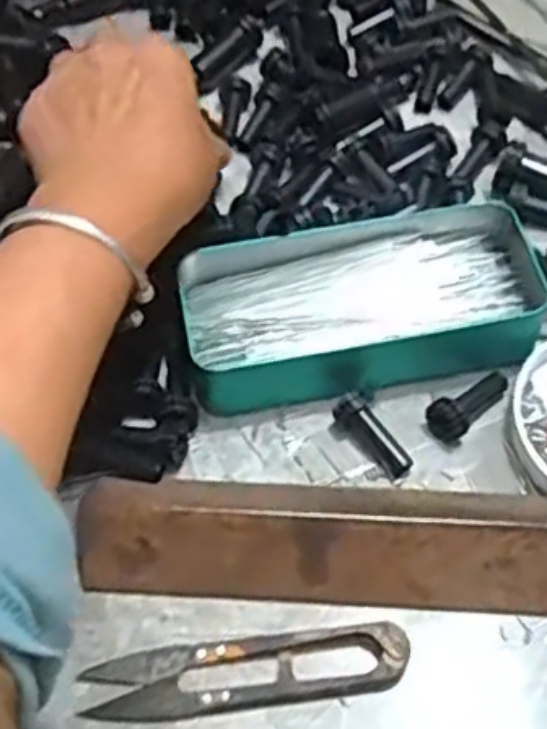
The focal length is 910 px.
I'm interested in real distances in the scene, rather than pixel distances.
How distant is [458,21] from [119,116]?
0.257 metres

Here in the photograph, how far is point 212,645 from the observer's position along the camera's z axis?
13.18 inches

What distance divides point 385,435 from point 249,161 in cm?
17.4

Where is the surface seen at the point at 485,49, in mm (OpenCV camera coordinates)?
(117, -174, 506)

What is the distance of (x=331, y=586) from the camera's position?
34.2cm

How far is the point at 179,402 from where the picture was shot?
37.8 centimetres

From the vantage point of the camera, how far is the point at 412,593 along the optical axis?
33.9cm

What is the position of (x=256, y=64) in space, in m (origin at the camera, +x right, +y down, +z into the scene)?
(-0.010, -0.169, 0.514)

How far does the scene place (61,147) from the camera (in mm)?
360

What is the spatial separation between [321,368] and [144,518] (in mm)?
104

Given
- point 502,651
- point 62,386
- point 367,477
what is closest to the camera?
point 62,386

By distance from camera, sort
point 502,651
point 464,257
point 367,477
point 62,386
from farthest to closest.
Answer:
point 464,257
point 367,477
point 502,651
point 62,386

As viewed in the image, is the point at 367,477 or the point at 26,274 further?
the point at 367,477

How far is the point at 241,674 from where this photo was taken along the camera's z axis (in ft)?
1.084

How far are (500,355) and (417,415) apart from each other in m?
0.045

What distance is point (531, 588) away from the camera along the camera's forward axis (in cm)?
33.6

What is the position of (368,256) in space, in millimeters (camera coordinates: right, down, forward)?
(43, -49, 412)

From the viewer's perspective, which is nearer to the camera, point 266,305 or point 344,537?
point 344,537

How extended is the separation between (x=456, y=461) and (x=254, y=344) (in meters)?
0.100

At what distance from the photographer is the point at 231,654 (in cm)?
33.1

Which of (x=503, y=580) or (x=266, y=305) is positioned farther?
(x=266, y=305)

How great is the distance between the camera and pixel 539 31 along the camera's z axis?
0.529 m

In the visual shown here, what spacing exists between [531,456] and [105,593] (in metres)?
0.177
